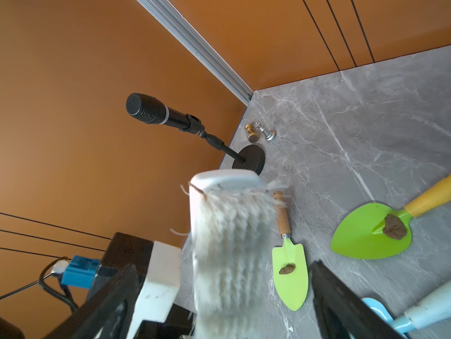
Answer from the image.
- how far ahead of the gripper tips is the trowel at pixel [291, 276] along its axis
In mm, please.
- About 160 mm
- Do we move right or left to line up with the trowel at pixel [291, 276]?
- Right
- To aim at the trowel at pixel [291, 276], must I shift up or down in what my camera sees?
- Down
